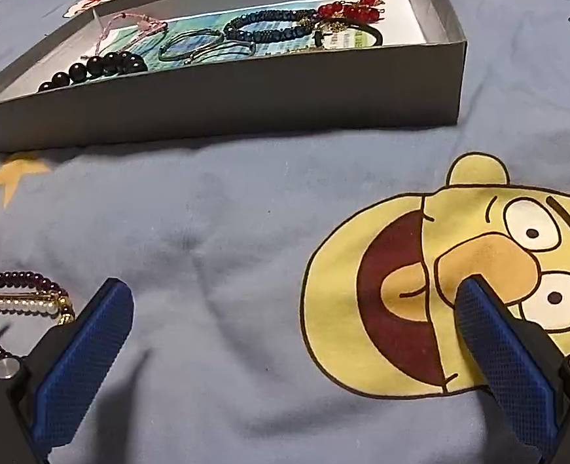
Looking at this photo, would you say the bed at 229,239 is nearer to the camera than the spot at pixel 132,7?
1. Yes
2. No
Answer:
1
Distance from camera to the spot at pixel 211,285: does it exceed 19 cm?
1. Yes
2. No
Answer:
2
